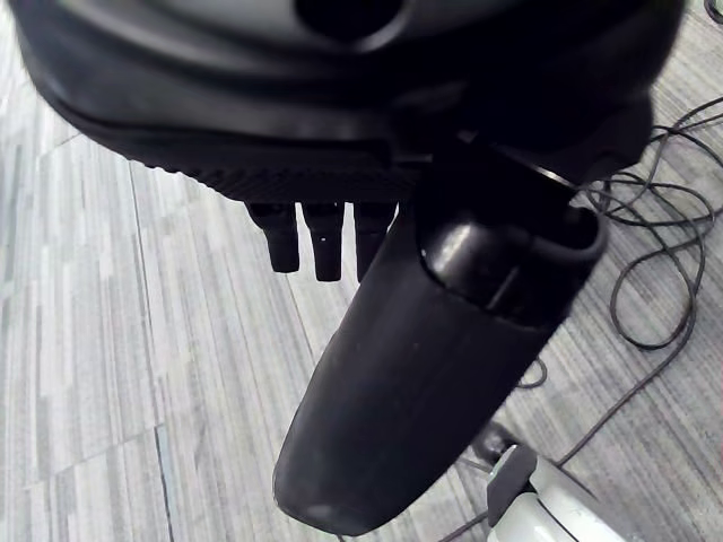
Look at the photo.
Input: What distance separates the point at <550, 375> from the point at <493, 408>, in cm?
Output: Roughly 51.5 cm.
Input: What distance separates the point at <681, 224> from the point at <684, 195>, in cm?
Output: Roughly 5.6 cm.
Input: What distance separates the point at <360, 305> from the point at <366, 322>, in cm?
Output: Roughly 0.8 cm.
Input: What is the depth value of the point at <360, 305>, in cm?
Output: Roughly 8.7 cm.
